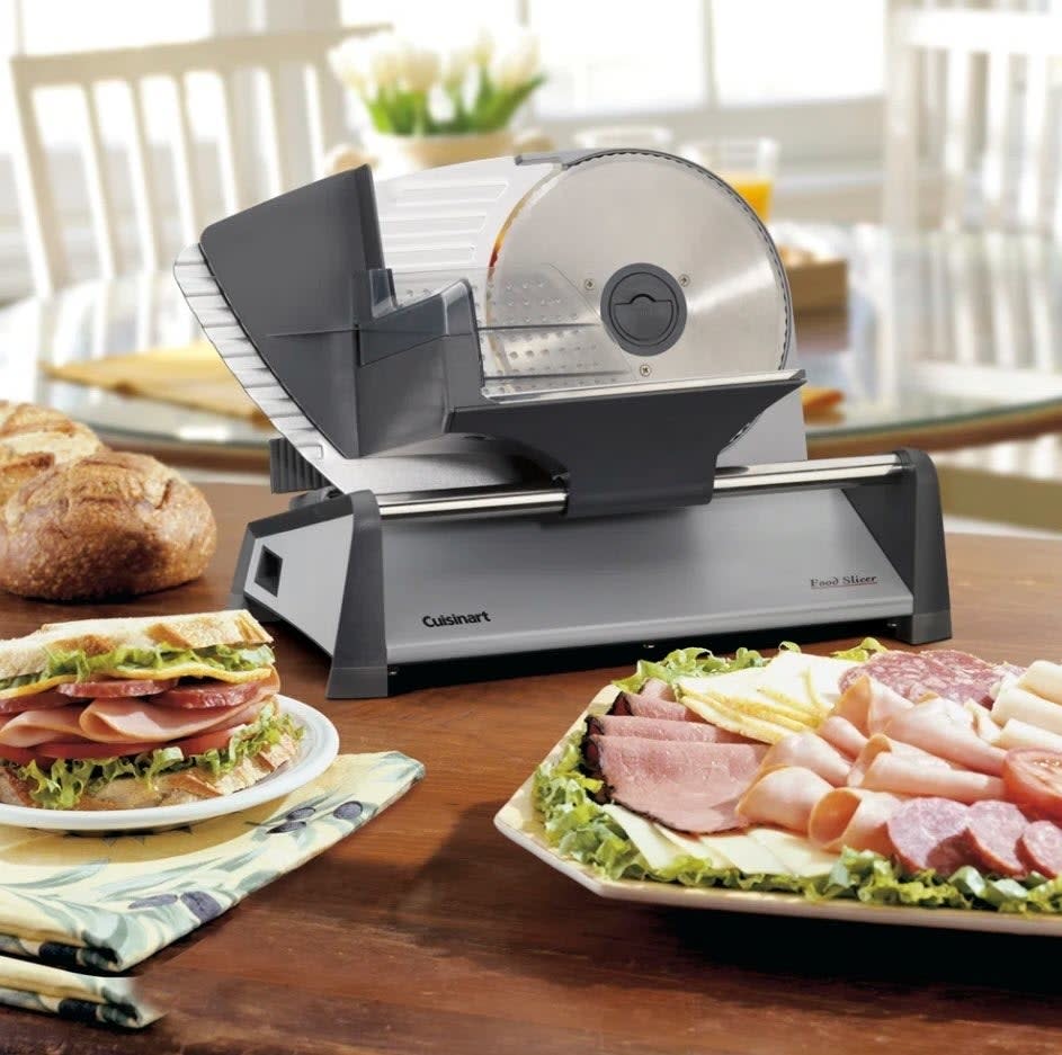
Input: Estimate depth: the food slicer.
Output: approximately 165 centimetres
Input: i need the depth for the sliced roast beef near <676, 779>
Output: approximately 137 centimetres
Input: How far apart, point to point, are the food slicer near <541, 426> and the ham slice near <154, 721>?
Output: approximately 34 centimetres
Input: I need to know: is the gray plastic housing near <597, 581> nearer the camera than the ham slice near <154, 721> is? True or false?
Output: false
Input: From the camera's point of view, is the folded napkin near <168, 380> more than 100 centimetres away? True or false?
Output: true
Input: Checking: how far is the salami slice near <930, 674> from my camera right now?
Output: approximately 147 centimetres
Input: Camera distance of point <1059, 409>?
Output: approximately 226 centimetres
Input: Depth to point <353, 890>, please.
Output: approximately 139 centimetres
